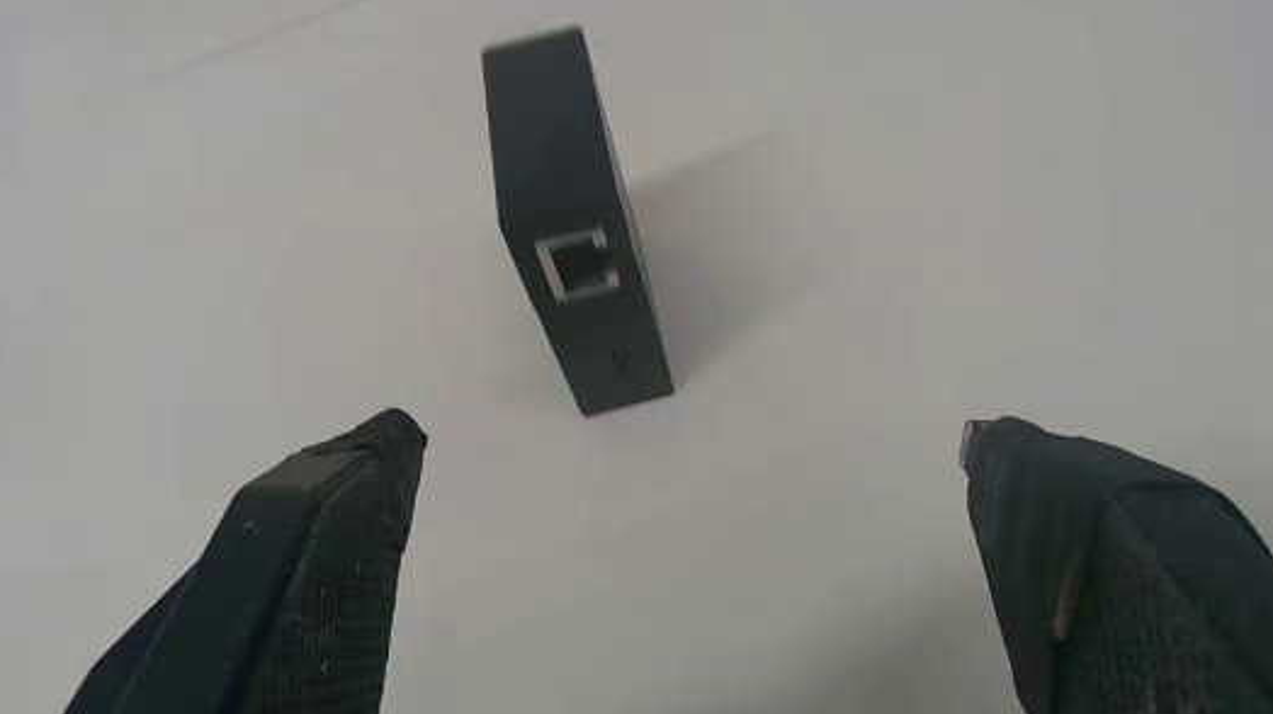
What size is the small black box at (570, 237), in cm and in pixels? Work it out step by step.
Real span ≈ 6.4 cm
Edge pixels: (518, 43), (616, 406)
Span in pixels = sqrt((616 - 518)^2 + (406 - 43)^2) = 376 px
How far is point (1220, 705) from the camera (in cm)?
6.1
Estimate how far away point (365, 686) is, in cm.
8.4
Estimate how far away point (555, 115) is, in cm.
14.8
